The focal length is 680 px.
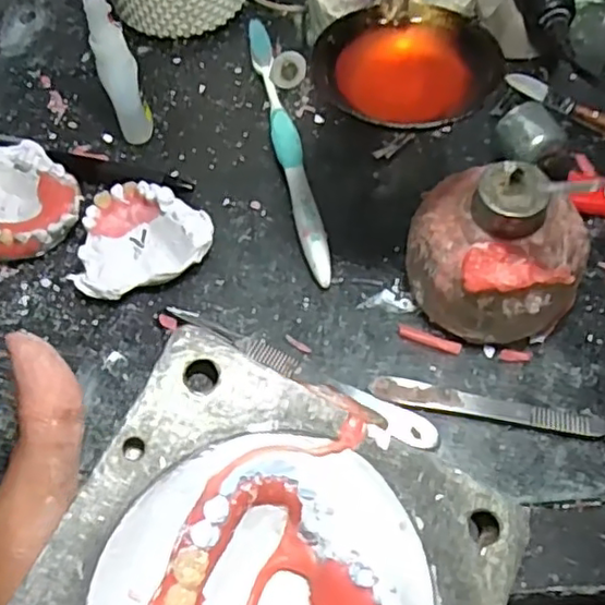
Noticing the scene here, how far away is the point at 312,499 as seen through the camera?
0.20 meters

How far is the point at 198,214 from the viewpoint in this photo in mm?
337

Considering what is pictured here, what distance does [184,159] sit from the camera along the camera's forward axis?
14.98 inches

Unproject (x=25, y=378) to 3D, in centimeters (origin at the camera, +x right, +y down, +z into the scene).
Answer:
(-8.7, 2.4, 21.5)

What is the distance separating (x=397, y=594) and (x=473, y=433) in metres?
0.11

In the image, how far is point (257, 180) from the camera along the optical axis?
0.37 m

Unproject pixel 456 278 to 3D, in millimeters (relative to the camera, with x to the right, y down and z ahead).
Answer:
(64, -10, 286)

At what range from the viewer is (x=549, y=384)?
306mm

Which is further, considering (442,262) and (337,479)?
(442,262)

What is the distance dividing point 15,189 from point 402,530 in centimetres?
26.6

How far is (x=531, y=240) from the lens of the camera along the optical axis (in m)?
0.28

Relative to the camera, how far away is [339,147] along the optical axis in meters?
0.38

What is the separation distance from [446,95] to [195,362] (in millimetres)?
144

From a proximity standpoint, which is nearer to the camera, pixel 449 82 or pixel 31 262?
pixel 449 82

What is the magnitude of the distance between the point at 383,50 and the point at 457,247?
0.278 feet

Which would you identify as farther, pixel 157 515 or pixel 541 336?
pixel 541 336

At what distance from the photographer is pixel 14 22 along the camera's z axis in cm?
44.3

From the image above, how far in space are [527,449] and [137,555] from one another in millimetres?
172

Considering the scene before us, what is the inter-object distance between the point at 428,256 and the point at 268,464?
5.09 inches

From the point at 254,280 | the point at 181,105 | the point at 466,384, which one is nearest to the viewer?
the point at 466,384

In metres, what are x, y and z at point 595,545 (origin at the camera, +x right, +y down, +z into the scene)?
(0.117, 0.097, 0.272)

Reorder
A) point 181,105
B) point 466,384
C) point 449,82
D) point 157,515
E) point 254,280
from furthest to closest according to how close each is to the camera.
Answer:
point 181,105
point 254,280
point 466,384
point 449,82
point 157,515

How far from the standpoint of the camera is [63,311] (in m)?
0.33
